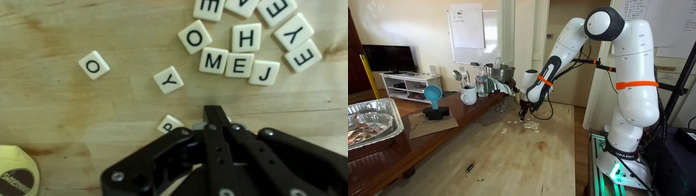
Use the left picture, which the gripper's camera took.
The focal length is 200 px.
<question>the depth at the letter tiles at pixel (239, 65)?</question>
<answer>0.149 metres.</answer>
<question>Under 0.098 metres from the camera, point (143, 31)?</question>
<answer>No.</answer>
